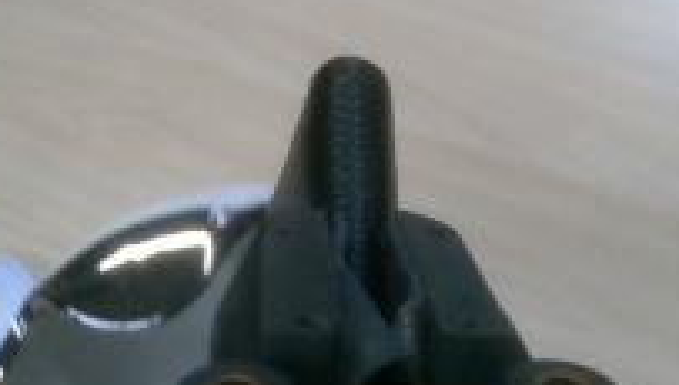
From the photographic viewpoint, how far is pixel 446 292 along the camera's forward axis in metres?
0.086

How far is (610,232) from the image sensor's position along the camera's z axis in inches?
10.50

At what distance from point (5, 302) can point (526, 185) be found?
21.6cm

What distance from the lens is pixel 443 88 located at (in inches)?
12.45

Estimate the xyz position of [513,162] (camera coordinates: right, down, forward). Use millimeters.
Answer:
(67, -11, 290)

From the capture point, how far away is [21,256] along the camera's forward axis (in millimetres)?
318

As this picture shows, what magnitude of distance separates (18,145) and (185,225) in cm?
23.4

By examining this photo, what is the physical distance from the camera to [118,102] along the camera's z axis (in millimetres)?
354

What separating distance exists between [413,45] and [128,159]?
0.461ft

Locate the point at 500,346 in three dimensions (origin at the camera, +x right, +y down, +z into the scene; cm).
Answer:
(1.7, 1.6, 7.7)

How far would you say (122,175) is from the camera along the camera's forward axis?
1.084 feet

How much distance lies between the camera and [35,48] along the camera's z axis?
0.387 m

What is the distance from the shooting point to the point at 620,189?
0.274m

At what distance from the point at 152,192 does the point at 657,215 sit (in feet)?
0.670

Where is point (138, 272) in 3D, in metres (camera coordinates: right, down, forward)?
(-0.044, 0.018, 0.156)

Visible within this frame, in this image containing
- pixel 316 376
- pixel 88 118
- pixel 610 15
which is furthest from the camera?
pixel 88 118

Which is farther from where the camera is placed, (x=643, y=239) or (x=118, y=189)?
(x=118, y=189)

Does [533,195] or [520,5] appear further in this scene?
[520,5]

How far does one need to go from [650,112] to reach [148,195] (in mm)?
209

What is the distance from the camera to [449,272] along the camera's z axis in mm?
91

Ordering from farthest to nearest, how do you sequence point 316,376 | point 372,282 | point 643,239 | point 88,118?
1. point 88,118
2. point 643,239
3. point 372,282
4. point 316,376

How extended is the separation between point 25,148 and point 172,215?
0.225m

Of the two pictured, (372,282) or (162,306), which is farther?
(162,306)
